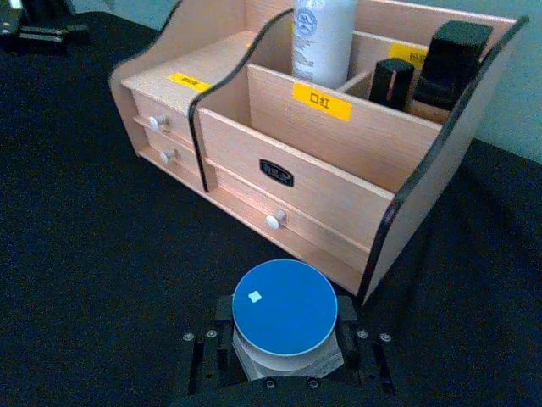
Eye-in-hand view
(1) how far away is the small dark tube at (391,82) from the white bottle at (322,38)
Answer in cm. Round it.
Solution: Best guess: 6 cm.
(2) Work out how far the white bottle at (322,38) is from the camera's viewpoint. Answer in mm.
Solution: 233 mm from the camera.
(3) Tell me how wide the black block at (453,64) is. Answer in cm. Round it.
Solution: Maybe 3 cm.
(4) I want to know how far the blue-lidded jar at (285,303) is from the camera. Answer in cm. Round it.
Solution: The camera is 15 cm from the blue-lidded jar at (285,303).
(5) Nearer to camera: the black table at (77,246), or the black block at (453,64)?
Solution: The black block sits closer.
